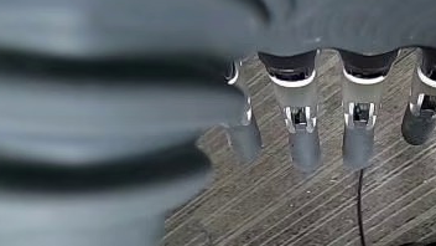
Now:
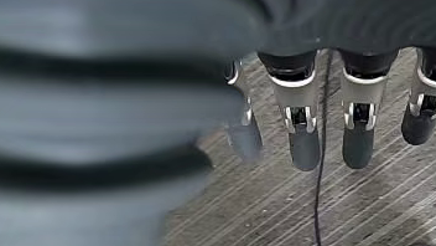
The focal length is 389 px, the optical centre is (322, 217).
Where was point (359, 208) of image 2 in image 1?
[403, 191]
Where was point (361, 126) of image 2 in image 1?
on the gripper
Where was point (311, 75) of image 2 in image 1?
on the gripper
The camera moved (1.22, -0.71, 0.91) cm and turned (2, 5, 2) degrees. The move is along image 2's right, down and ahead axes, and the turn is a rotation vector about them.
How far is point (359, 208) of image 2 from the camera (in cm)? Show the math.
Match in image 1: (403, 191)
Lens distortion: small
Corrected for the turn = (403, 191) rotated by (-2, -5, -2) degrees = (367, 203)
Shift in x = 367 − 359 = 8 px, too small to triangulate
Estimated depth ≈ 57.4 cm
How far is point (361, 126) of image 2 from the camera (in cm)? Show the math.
Match in image 1: it moves with the camera, so can't triangulate
Estimated depth ≈ 24.4 cm
